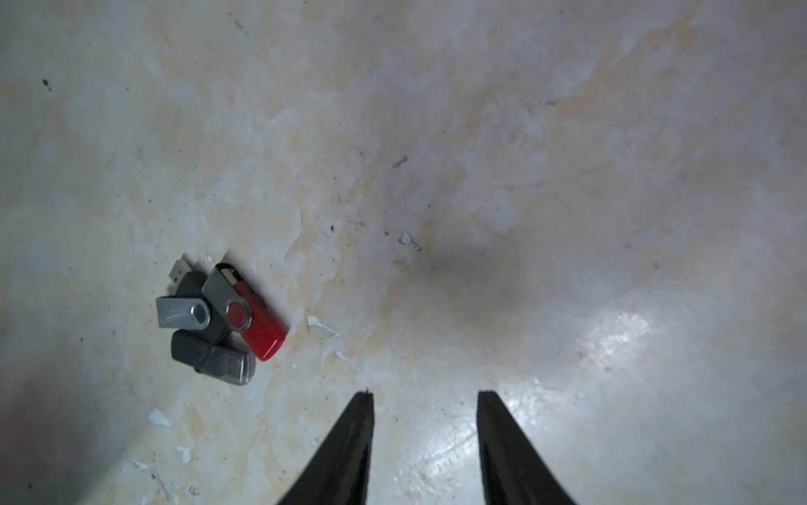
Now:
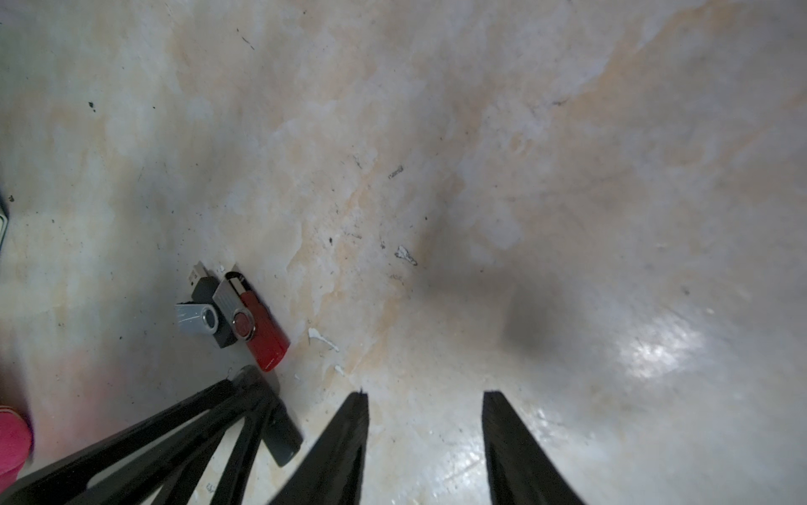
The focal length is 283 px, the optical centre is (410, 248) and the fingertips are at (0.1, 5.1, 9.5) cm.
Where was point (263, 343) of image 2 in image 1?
[260, 332]
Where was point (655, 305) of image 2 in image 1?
[632, 278]
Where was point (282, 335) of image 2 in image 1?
[279, 324]
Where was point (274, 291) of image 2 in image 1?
[270, 281]
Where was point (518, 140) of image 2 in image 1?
[516, 135]
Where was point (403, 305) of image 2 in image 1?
[406, 289]
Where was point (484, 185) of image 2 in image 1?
[485, 175]
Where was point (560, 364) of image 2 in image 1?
[552, 334]
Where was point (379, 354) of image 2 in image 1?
[382, 337]
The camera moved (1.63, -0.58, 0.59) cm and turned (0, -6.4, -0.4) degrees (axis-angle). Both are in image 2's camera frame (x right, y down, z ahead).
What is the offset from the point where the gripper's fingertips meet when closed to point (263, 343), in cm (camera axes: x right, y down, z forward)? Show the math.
Same point in image 1: (260, 332)
Lens distortion: small
With the camera's turn undone = (260, 332) rotated by (0, 6.4, 0.4) degrees = (298, 327)
Parallax in x = 298 - 263 = 35 px
Pixels from centre = 298 - 410 = -112 px
Depth = (focal length * move right - pixels from centre * move ahead) / parallax = (283 * 1.63 - (-112) * 0.59) / 35 = (461.29 - (-66.08)) / 35 = 527.37 / 35 = 15.1 cm
Right of the camera ~ -7.9 cm
Down from the camera ~ 4.7 cm
From the fingertips = (right, down, depth) - fingertips = (-7.9, 4.7, 15.1) - (0.1, 5.1, 9.5) = (-8.0, -0.4, 5.6) cm
Between the fingers? no
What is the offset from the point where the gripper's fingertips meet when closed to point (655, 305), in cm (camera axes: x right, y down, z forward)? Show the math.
Same point in image 1: (632, 278)
Lens distortion: small
With the camera's turn undone = (632, 278) rotated by (0, 6.4, 0.4) degrees = (688, 283)
Parallax in x = 688 - 655 = 33 px
Pixels from centre = 688 - 410 = 278 px
Depth = (focal length * move right - pixels from centre * move ahead) / parallax = (283 * 1.63 - 278 * 0.59) / 33 = (461.29 - 164.02) / 33 = 297.27 / 33 = 9.0 cm
Right of the camera = (x - centre x) * depth / focal length = (655 - 410) * 9.0 / 283 = 7.8 cm
Down from the camera = (y - centre y) * depth / focal length = (305 - 248) * 9.0 / 283 = 1.8 cm
From the fingertips = (right, down, depth) - fingertips = (7.8, 1.8, 9.0) - (0.1, 5.1, 9.5) = (7.7, -3.3, -0.5) cm
Between the fingers? no
